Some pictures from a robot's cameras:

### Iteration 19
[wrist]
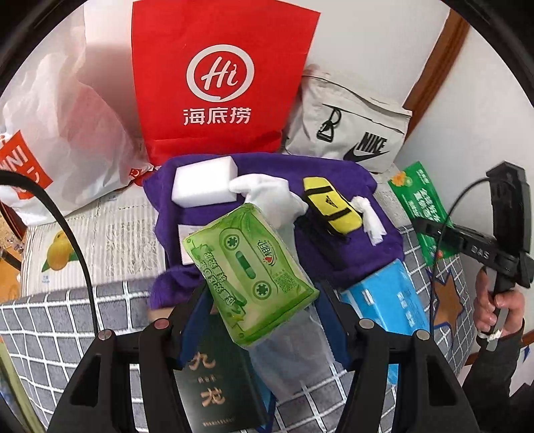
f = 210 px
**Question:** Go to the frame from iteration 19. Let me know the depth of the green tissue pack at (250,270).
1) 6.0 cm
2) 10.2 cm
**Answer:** 2

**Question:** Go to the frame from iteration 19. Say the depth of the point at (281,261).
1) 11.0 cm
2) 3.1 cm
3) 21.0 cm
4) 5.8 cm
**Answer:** 1


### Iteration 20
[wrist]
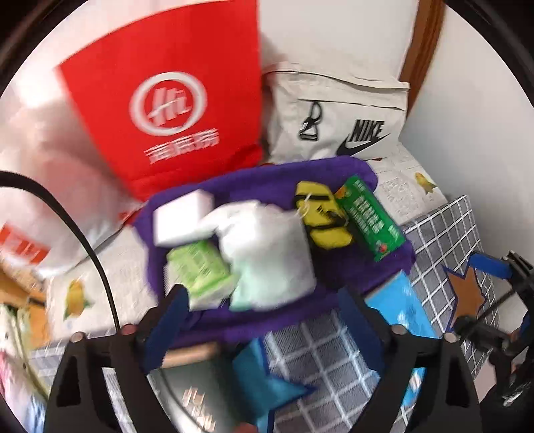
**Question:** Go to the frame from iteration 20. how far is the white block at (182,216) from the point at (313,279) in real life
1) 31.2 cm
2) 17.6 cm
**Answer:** 2

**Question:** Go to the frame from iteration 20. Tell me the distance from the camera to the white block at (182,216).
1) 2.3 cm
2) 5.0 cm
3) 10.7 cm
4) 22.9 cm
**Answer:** 4

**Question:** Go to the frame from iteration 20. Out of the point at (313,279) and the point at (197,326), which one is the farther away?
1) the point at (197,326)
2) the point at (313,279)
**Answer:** 2

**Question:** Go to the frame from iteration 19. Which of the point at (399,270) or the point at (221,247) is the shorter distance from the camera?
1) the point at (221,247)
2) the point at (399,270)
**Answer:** 1

